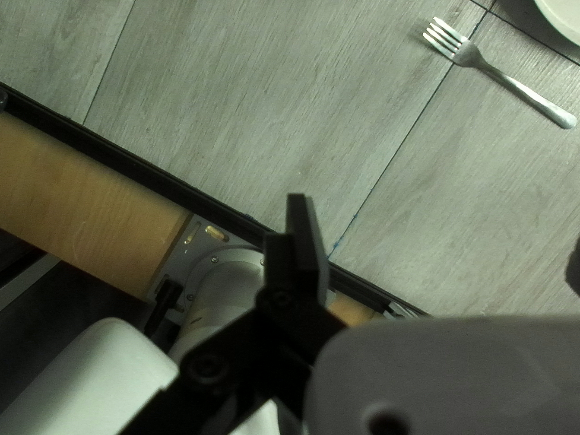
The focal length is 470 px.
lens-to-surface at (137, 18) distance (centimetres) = 45.8
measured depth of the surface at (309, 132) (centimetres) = 49.3
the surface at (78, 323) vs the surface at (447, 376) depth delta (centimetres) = 68.4
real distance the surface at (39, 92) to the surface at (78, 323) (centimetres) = 42.8
